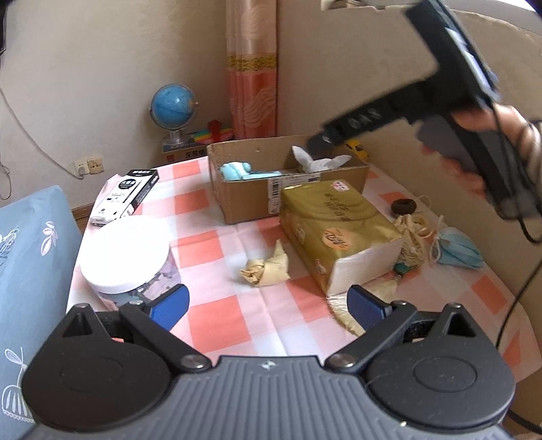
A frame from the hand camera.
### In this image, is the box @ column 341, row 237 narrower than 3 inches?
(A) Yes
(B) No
B

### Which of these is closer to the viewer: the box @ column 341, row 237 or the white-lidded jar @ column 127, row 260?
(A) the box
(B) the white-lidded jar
B

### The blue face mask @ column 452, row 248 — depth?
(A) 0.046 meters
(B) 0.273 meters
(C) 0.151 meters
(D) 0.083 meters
B

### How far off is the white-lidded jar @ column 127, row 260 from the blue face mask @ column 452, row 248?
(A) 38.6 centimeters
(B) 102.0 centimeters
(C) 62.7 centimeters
A

